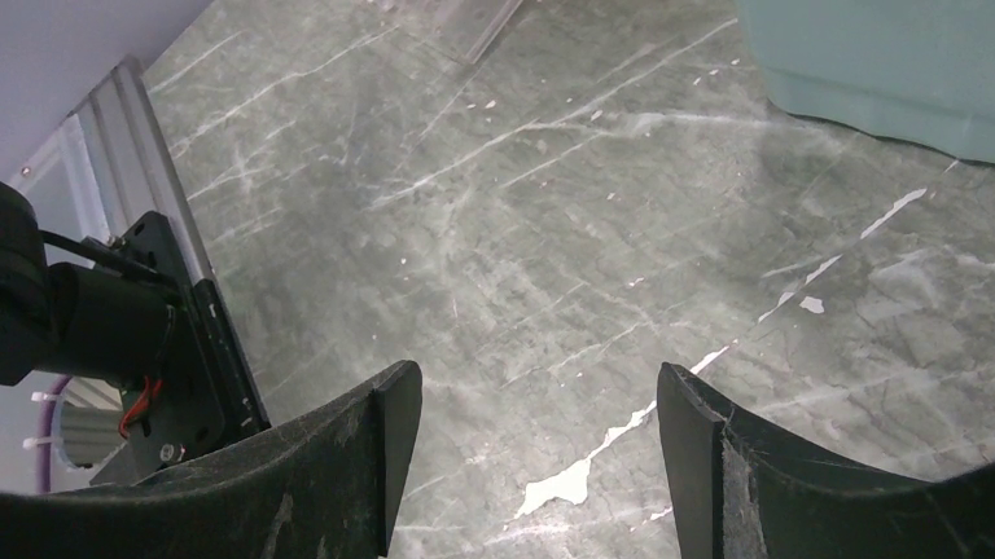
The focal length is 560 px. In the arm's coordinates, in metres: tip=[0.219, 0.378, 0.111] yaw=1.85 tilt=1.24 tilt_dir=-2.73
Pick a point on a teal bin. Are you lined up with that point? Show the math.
Teal bin: at (963, 76)
Spot straight below the gripper: (634, 427)
Gap right in the picture ≈ 0.125 m
Gap up in the picture ≈ 0.094 m
Picture right, in the arm's axes = (cos(yaw), sin(yaw)) = (cos(1.85), sin(1.85)) = (-0.276, 0.961)
Picture up, in the arm's axes = (-sin(yaw), cos(yaw)) = (-0.961, -0.276)
Move = gap right · picture right + gap up · picture up = 0.125 · (-0.276, 0.961) + 0.094 · (-0.961, -0.276) = (-0.125, 0.094) m
Goal = tip + move = (0.219, 0.378) + (-0.125, 0.094) = (0.094, 0.472) m
Distance to move = √((-0.125)² + 0.094²) = 0.156 m
Lined up (within 0.02 m)? 0.156 ≥ 0.02, so no
